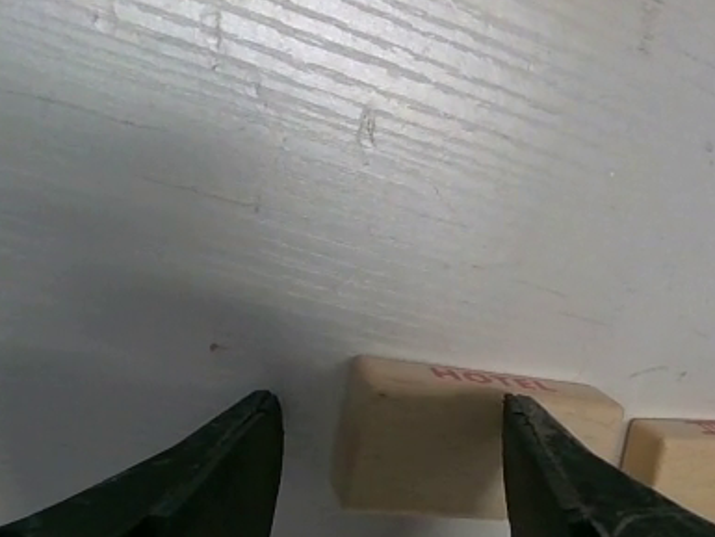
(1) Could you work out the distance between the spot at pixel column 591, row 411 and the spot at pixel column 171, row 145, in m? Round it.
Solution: 0.10 m
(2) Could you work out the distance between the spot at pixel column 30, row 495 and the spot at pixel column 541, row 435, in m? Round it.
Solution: 0.10 m
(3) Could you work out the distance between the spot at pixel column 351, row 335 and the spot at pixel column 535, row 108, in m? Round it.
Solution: 0.06 m
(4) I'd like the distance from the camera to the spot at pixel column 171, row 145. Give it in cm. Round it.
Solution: 14 cm
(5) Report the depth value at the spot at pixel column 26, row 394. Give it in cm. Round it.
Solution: 14 cm
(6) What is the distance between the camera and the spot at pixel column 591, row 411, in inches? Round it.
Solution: 6 in
